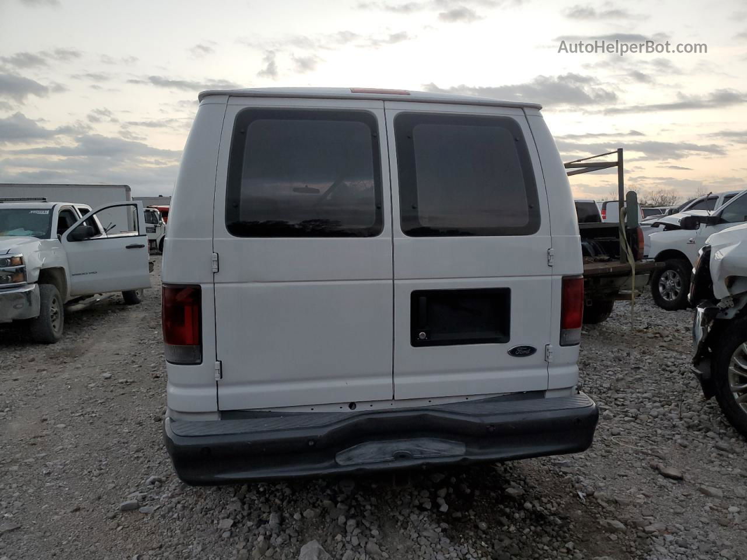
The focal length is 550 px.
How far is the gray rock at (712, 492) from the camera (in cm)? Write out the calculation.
Edge pixels: (698, 489), (722, 494)
True size ≈ 15.3 cm
Size in pixels = √((722 − 698)² + (494 − 489)²) = 25 px
Depth = focal length × true size / size in pixels = 550 × 15.3 / 25 = 336.6 cm
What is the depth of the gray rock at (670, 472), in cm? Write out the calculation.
Edge pixels: (658, 468), (684, 478)
True size ≈ 17.6 cm
Size in pixels = √((684 − 658)² + (478 − 468)²) = 28 px
Depth = focal length × true size / size in pixels = 550 × 17.6 / 28 = 345.7 cm
